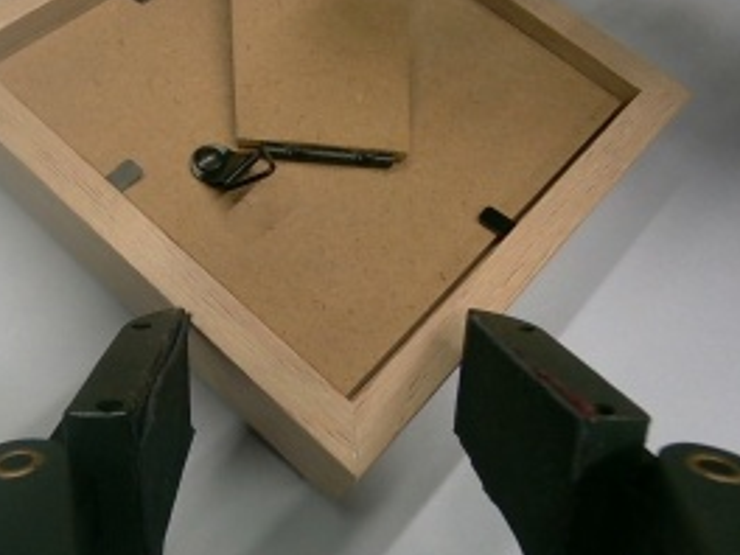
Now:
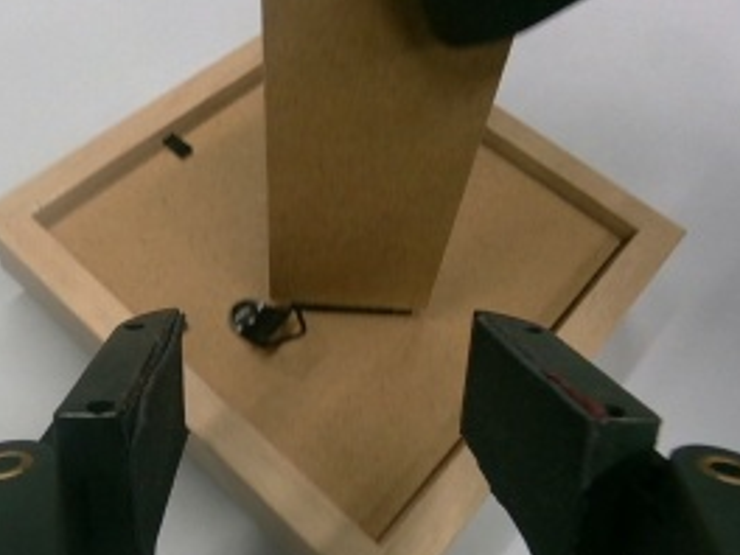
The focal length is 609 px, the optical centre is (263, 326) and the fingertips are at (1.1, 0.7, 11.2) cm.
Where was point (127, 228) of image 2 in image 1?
[79, 69]
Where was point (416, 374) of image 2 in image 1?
[395, 227]
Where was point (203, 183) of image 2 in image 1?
[164, 27]
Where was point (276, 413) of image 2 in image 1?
[240, 262]
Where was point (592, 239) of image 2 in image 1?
[591, 99]
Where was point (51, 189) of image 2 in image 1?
out of view
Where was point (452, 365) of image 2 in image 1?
[435, 220]
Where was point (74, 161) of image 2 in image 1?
out of view
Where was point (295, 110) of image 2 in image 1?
out of view
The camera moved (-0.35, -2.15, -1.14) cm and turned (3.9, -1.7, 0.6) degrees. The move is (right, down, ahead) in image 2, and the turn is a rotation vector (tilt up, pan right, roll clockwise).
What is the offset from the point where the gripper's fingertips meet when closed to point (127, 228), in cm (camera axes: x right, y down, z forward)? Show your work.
Match in image 1: (79, 69)
Lens distortion: small
With the camera's turn undone = (79, 69) rotated by (-3.9, 1.7, -0.6) degrees = (101, 120)
Disparity in y = 120 - 228 = -108 px
Pixels from centre = 120 - 326 = -206 px
Depth = (focal length * move down - pixels from centre * move ahead) / disparity = (609 * (-2.15) - (-206) * (-1.14)) / (-108) = (-1309.35 - 234.84) / (-108) = -1544.19 / (-108) = 14.3 cm
Right of the camera = (x - centre x) * depth / focal length = (127 - 263) * 14.3 / 609 = -3.2 cm
Down from the camera = (y - centre y) * depth / focal length = (228 - 326) * 14.3 / 609 = -2.3 cm
From the fingertips = (right, down, depth) - fingertips = (-3.2, -2.3, 14.3) - (1.1, 0.7, 11.2) = (-4.3, -3.0, 3.1) cm
Between the fingers? no
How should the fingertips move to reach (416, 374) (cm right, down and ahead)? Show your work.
Match in image 1: (395, 227)
Lens distortion: small
With the camera's turn undone = (395, 227) rotated by (-3.9, 1.7, -0.6) degrees = (412, 267)
Disparity in y = 267 - 374 = -107 px
Pixels from centre = 267 - 326 = -59 px
Depth = (focal length * move down - pixels from centre * move ahead) / disparity = (609 * (-2.15) - (-59) * (-1.14)) / (-107) = (-1309.35 - 67.26) / (-107) = -1376.61 / (-107) = 12.9 cm
Right of the camera = (x - centre x) * depth / focal length = (416 - 263) * 12.9 / 609 = 3.2 cm
Down from the camera = (y - centre y) * depth / focal length = (374 - 326) * 12.9 / 609 = 1.0 cm
From the fingertips = (right, down, depth) - fingertips = (3.2, 1.0, 12.9) - (1.1, 0.7, 11.2) = (2.1, 0.3, 1.7) cm
Between the fingers? maybe
